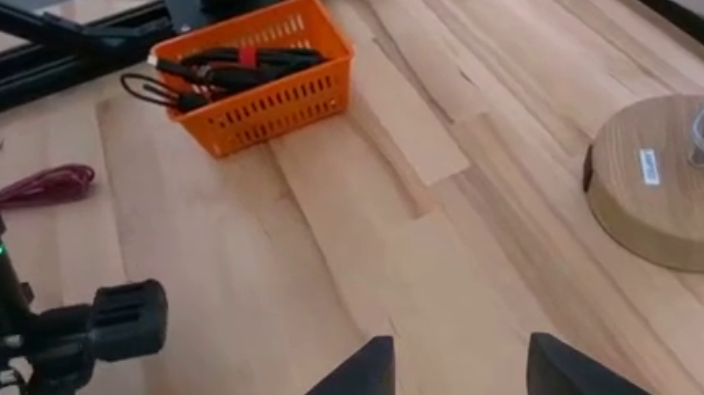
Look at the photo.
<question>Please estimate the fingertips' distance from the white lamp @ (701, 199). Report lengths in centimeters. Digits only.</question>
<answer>29.2</answer>
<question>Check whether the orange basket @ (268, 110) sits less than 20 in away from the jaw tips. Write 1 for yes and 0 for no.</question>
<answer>1</answer>
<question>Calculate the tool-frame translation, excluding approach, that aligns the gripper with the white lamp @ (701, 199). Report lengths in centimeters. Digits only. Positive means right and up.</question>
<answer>17.2, -2.3</answer>
